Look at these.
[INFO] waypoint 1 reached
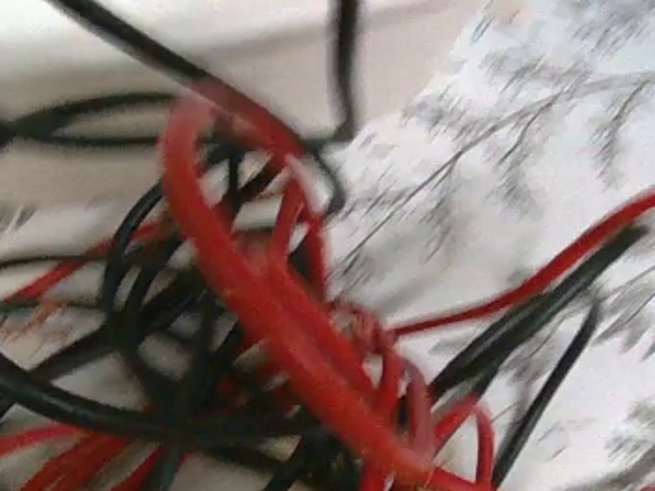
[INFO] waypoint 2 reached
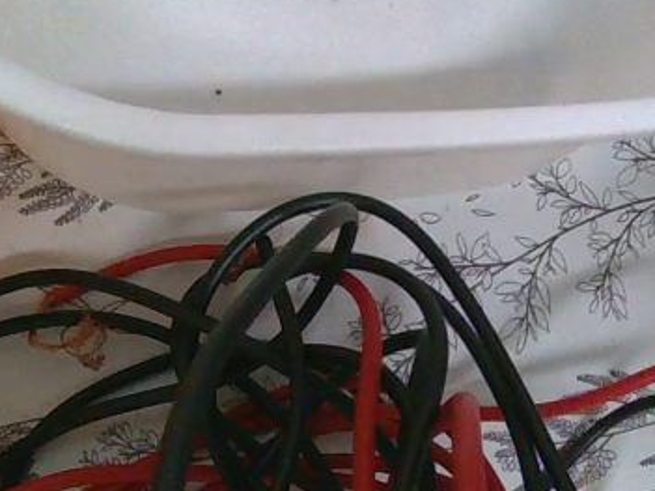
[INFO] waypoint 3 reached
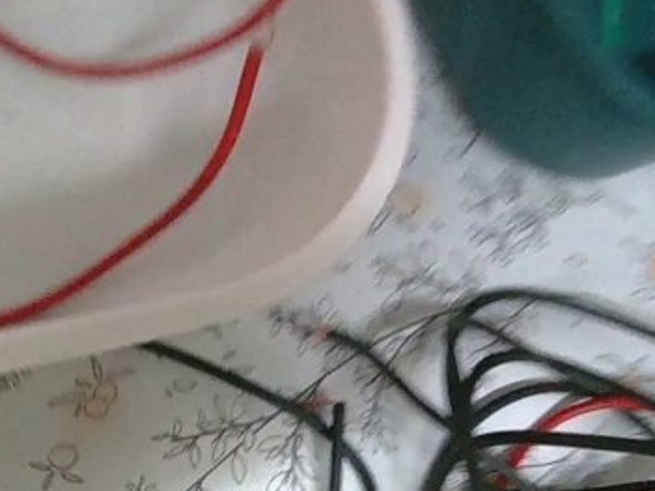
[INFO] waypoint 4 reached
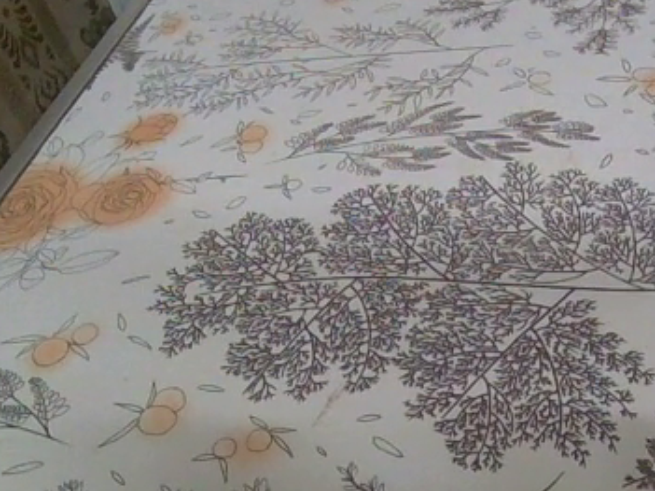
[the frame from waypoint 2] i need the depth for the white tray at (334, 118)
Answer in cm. 10.4 cm
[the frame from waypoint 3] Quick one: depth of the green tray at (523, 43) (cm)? 17.0 cm
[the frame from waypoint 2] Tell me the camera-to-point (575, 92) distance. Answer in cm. 17.9 cm
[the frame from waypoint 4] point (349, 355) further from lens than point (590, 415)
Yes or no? Yes
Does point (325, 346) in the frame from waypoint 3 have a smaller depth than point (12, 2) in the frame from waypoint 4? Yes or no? Yes
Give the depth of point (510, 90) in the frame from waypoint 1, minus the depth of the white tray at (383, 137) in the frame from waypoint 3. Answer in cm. 7.4 cm
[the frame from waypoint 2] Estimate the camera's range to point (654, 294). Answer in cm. 18.4 cm
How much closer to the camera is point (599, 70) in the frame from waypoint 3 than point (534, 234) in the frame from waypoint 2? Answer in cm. 2.9 cm
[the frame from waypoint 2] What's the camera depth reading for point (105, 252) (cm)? 15.8 cm
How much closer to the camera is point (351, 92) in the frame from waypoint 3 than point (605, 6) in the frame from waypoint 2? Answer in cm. 3.1 cm
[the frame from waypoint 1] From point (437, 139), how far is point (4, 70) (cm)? 11.2 cm
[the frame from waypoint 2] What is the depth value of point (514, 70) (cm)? 18.9 cm
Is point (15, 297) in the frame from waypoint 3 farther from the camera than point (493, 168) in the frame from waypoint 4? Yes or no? No
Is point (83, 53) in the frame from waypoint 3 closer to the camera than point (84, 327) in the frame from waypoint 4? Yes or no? Yes
